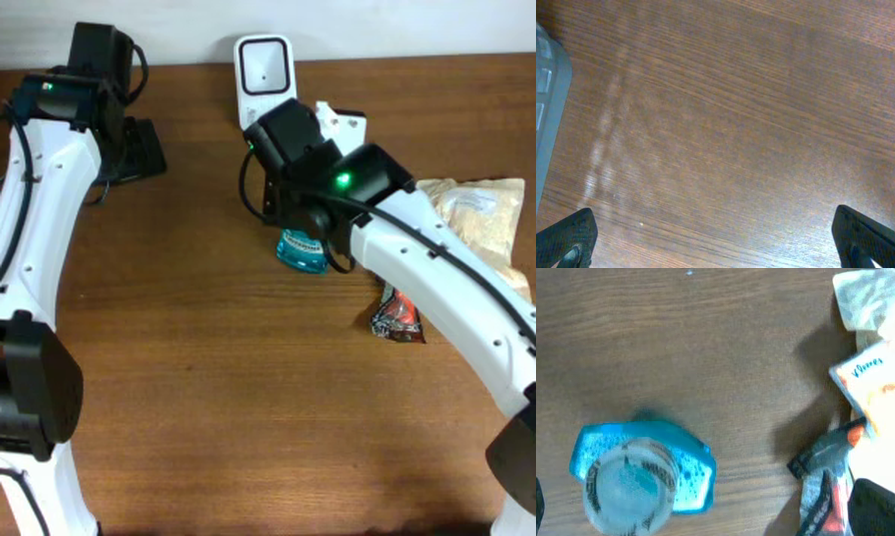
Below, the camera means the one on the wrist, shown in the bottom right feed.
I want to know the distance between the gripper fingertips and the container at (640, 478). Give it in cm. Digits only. 2.0
